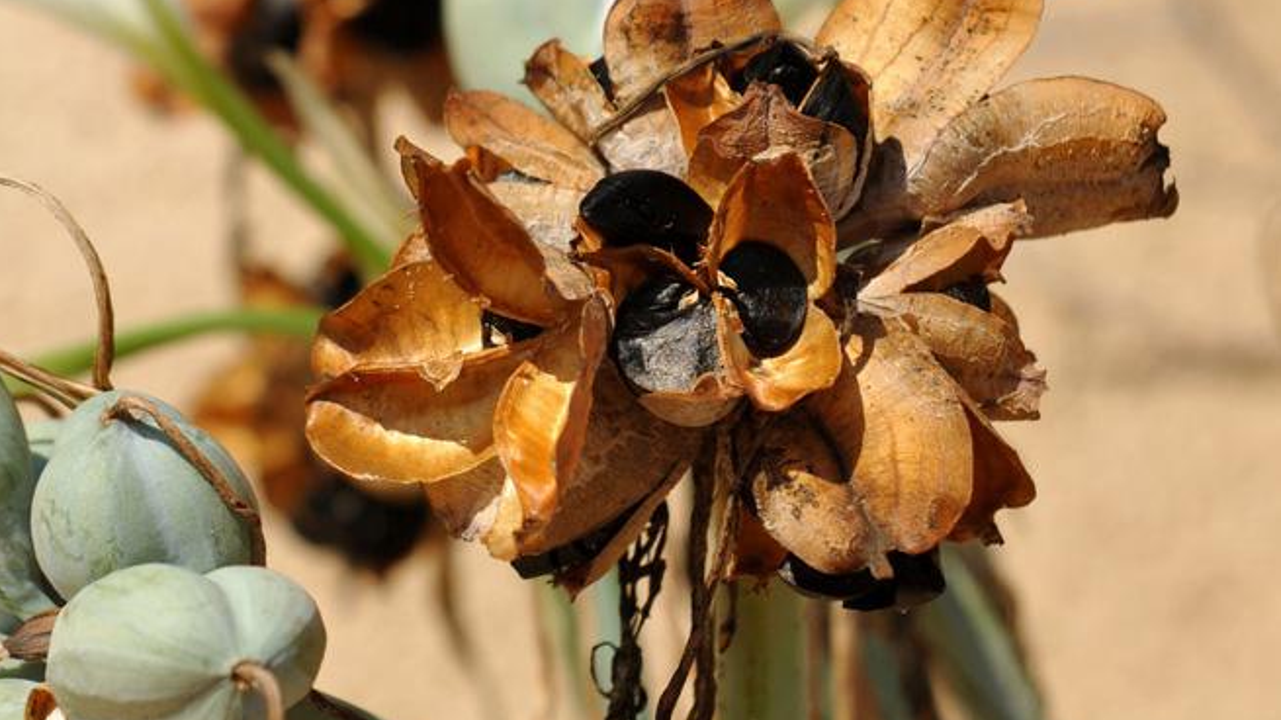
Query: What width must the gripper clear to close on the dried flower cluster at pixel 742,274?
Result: about 0.084 m
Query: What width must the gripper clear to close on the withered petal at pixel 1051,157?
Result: about 0.014 m
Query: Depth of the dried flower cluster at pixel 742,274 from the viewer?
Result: about 0.327 m
